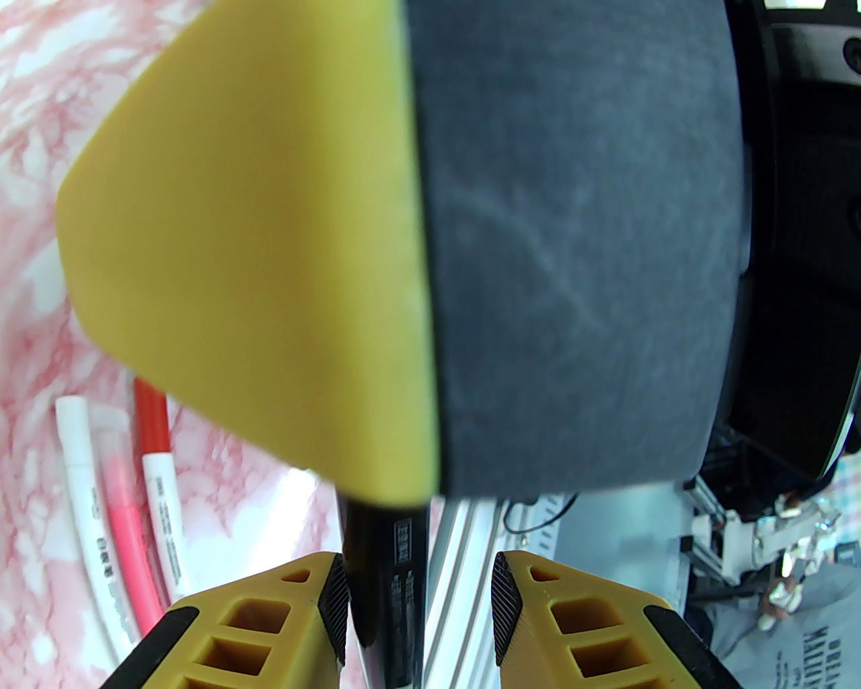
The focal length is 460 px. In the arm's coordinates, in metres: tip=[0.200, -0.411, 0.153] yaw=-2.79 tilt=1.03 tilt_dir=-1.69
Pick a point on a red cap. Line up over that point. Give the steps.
Red cap: pixel (151, 403)
Going straight down, the gripper lands at: (215, 529)
Offset right in the picture ≈ -0.041 m
Offset up in the picture ≈ 0.054 m
Picture right, in the arm's axes = (cos(yaw), sin(yaw)) = (cos(-2.79), sin(-2.79)) = (-0.939, -0.344)
Picture up, in the arm's axes = (-sin(yaw), cos(yaw)) = (0.344, -0.939)
Move = offset right × picture right + offset up × picture up = -0.041 × (-0.939, -0.344) + 0.054 × (0.344, -0.939) = (0.057, -0.037) m
Target = tip + move = (0.200, -0.411) + (0.057, -0.037) = (0.257, -0.448) m
Length of the move = √(0.057² + (-0.037)²) = 0.068 m
Already lined up (within 0.02 m)? 0.068 ≥ 0.02, so no
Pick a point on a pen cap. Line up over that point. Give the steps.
Pen cap: pixel (72, 414)
Going straight down, the gripper lands at: (215, 529)
Offset right in the picture ≈ -0.079 m
Offset up in the picture ≈ 0.041 m
Picture right, in the arm's axes = (cos(yaw), sin(yaw)) = (cos(-2.79), sin(-2.79)) = (-0.939, -0.344)
Picture up, in the arm's axes = (-sin(yaw), cos(yaw)) = (0.344, -0.939)
Move = offset right × picture right + offset up × picture up = -0.079 × (-0.939, -0.344) + 0.041 × (0.344, -0.939) = (0.088, -0.011) m
Target = tip + move = (0.200, -0.411) + (0.088, -0.011) = (0.288, -0.422) m
Length of the move = √(0.088² + (-0.011)²) = 0.089 m
Already lined up (within 0.02 m)? 0.089 ≥ 0.02, so no
